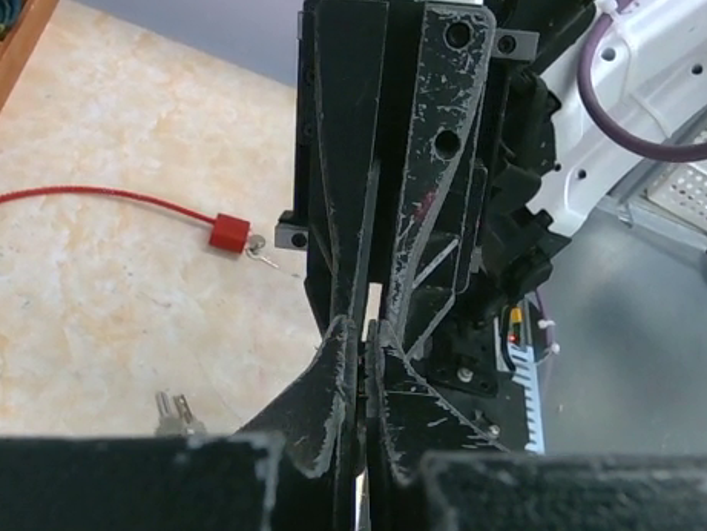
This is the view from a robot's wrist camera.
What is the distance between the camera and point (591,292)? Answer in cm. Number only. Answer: 69.2
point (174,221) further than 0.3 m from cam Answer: Yep.
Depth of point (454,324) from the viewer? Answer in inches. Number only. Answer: 21.7
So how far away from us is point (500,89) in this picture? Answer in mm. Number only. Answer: 207
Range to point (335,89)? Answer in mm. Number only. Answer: 179
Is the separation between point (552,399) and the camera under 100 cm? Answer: Yep.
